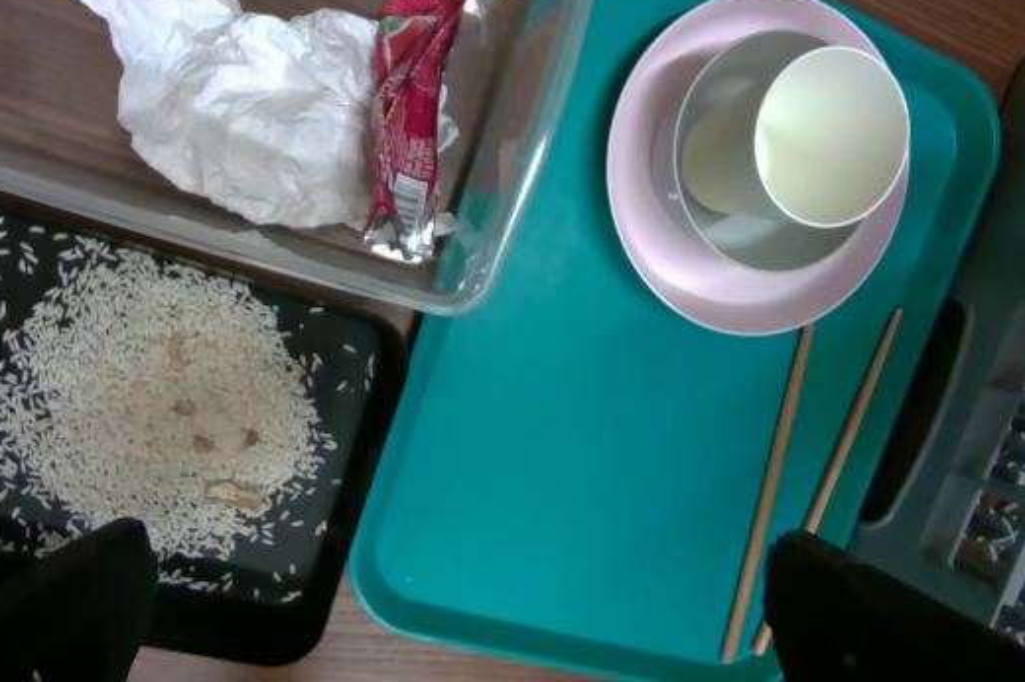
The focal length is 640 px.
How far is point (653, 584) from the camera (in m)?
0.398
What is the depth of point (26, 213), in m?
0.308
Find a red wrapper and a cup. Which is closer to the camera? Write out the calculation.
Red wrapper: pixel (418, 20), depth ≈ 30.9 cm
Cup: pixel (797, 150), depth ≈ 27.7 cm
Compare the depths: 27.7 < 30.9
Closer: cup
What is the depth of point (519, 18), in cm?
33.3
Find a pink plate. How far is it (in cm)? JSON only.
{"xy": [744, 300], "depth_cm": 37.6}
